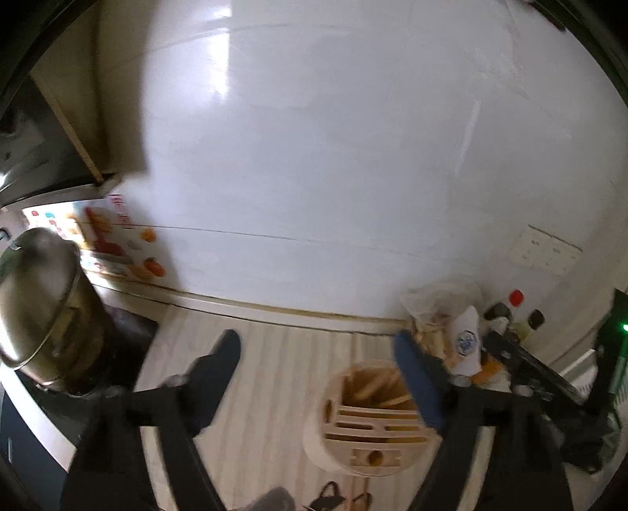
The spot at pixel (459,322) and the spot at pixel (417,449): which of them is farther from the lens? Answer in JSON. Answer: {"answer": "spot at pixel (459,322)"}
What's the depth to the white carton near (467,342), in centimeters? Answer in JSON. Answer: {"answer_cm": 32.8}
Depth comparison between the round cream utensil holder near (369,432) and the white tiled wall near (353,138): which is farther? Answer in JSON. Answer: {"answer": "white tiled wall"}
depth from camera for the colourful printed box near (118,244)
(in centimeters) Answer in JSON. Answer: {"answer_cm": 39.2}
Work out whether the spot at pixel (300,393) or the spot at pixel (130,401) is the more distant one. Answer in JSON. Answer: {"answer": "spot at pixel (300,393)"}
